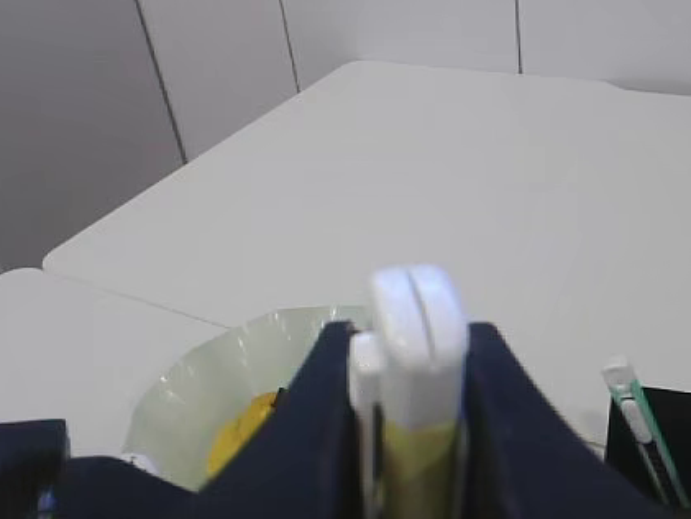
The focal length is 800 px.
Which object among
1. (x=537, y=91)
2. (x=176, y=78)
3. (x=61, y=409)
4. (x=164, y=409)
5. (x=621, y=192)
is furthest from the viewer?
(x=176, y=78)

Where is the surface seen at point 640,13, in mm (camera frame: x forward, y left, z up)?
(948, -364, 302)

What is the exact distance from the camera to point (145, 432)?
55.0cm

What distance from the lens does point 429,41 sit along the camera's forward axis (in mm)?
1166

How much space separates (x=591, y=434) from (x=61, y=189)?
118.4cm

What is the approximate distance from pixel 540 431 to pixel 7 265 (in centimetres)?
147.7

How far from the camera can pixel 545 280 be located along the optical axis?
0.691m

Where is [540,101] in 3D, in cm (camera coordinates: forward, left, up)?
(100.6, -25.1, 20.3)

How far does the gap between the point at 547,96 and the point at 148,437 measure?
0.690m

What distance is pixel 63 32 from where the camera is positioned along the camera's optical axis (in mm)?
1408

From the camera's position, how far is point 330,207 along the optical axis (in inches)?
34.13

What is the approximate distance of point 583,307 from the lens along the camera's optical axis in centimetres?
65.3

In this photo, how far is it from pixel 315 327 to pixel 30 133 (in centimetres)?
97.8

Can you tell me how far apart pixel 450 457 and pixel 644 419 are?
35.8 centimetres

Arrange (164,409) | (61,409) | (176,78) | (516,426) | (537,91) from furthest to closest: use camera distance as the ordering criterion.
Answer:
(176,78), (537,91), (61,409), (164,409), (516,426)

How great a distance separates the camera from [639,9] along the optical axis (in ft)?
3.102

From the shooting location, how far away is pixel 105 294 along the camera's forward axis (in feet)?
2.627

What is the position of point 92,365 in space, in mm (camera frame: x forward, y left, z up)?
(708, 209, -86)

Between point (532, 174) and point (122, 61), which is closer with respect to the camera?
point (532, 174)

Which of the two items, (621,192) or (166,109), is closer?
(621,192)

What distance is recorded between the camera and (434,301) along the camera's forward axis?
97mm

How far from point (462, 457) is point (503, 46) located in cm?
106.4

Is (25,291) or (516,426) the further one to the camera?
(25,291)
